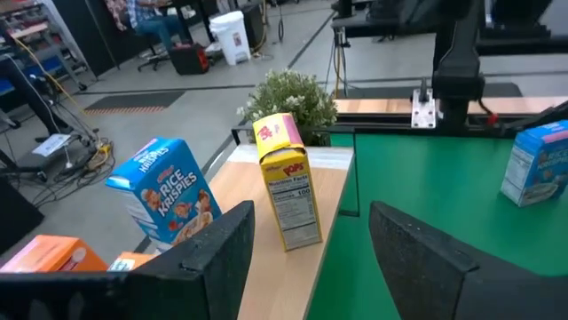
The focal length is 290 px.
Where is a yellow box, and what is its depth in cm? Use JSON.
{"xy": [282, 155], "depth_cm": 23.5}
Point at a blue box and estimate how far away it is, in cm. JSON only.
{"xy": [158, 181], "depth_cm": 26.8}
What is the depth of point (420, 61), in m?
2.91
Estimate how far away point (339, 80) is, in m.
1.33
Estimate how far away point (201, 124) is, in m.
2.75
